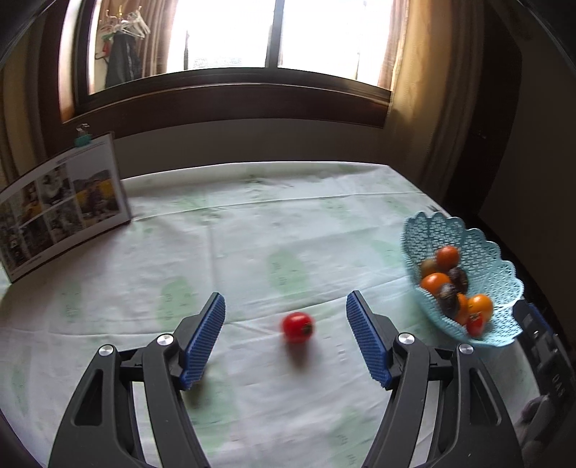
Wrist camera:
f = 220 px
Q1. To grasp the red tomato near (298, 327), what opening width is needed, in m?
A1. approx. 0.026 metres

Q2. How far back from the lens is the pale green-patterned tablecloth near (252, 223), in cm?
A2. approx. 30.1 centimetres

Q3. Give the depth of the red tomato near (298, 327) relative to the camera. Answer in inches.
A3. approx. 6.7 inches

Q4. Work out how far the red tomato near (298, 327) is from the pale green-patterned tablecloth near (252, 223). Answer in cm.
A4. approx. 17.0 centimetres

